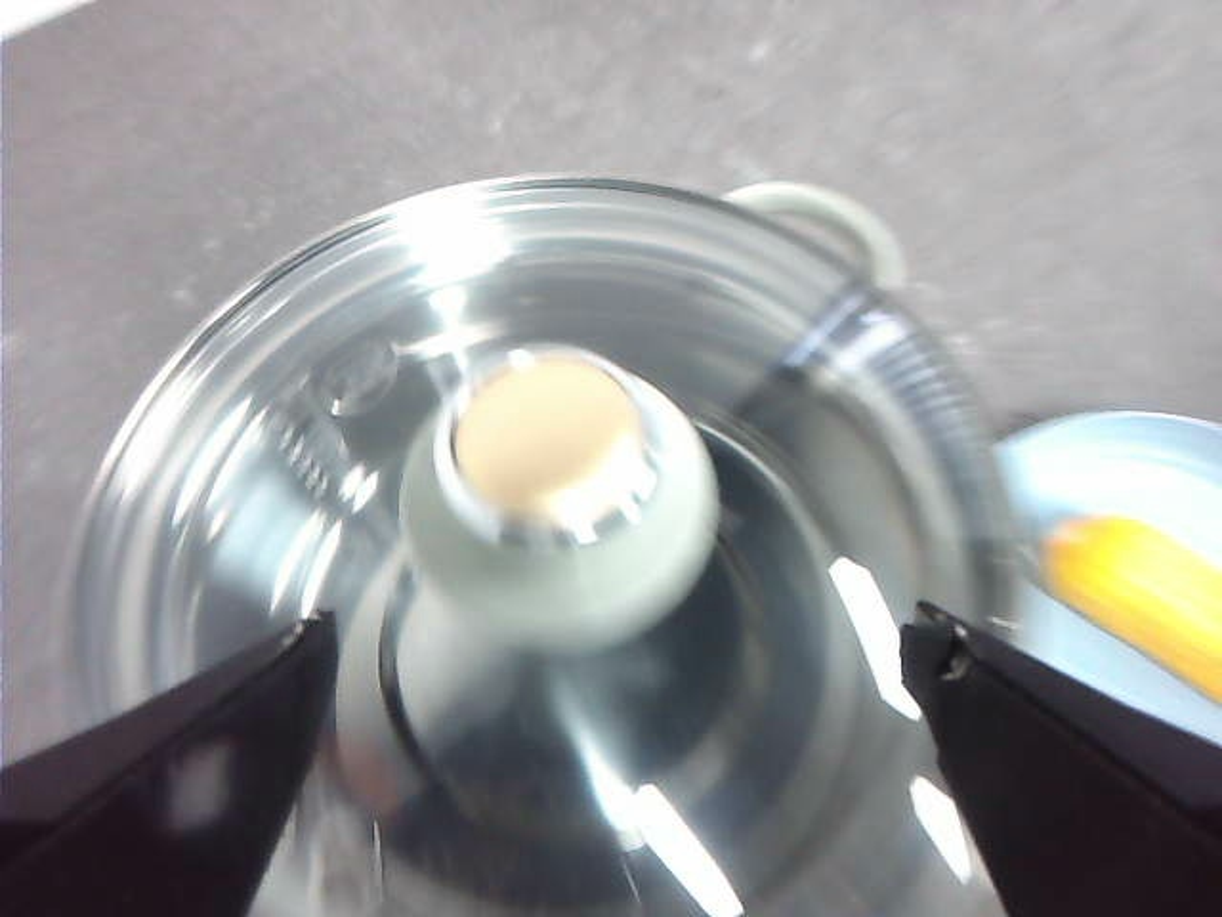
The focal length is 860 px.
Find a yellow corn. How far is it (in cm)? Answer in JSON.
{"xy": [1131, 577], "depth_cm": 33.3}
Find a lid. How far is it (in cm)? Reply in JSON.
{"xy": [499, 381], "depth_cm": 18.5}
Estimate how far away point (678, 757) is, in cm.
29.6
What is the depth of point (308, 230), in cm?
43.7
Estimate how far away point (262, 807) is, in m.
0.108
